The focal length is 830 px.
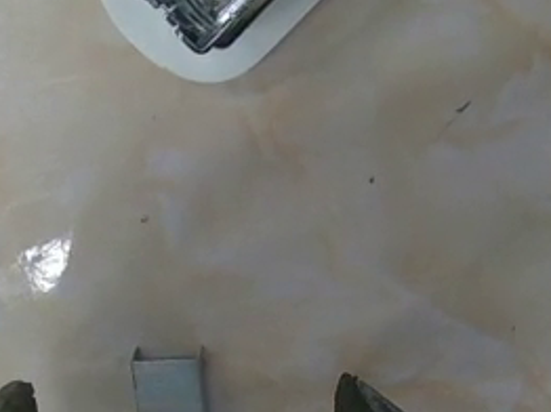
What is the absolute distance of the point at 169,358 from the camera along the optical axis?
0.497ft

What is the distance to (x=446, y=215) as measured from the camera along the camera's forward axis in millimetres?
142

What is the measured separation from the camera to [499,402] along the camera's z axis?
155 mm

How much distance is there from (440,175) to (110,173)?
0.055m

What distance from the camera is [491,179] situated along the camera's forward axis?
14.0 cm

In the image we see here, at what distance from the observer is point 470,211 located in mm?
142

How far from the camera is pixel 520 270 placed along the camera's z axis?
145mm

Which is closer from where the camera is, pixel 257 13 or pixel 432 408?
pixel 257 13

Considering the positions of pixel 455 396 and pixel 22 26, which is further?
pixel 455 396

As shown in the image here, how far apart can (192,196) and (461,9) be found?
52 mm

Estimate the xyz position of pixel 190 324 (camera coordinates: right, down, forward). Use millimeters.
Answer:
(-16, 22, 150)

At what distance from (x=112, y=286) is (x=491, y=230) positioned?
6.7 cm

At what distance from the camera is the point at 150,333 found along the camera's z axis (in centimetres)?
15.1

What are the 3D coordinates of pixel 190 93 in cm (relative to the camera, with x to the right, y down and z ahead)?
(-1.4, -1.8, 13.6)

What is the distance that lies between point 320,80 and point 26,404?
0.233 feet

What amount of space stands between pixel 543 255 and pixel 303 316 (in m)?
0.042

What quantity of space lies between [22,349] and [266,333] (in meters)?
0.047

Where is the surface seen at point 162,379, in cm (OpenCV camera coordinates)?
(-2.1, 3.2, 15.0)

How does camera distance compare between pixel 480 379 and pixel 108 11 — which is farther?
pixel 480 379

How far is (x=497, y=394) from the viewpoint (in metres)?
0.154

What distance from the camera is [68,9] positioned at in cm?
13.2
